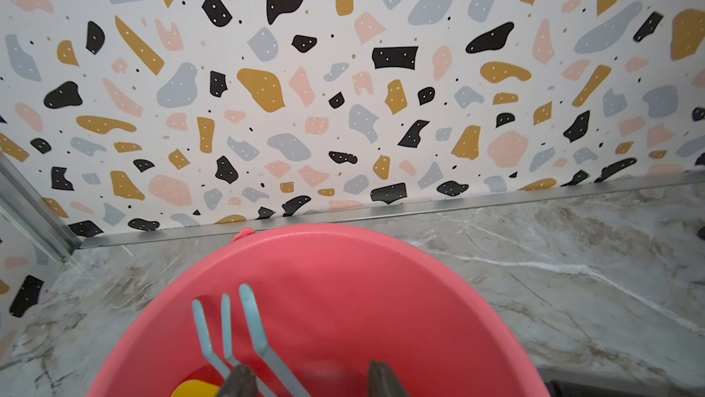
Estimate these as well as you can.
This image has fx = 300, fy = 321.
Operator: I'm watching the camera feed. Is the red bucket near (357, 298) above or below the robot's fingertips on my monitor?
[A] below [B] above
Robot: [B] above
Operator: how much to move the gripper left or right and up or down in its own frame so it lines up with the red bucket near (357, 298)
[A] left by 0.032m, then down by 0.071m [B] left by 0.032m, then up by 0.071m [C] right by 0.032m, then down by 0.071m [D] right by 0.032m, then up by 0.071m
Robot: [C] right by 0.032m, then down by 0.071m
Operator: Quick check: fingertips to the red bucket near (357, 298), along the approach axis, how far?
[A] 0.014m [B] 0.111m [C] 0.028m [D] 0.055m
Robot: [B] 0.111m
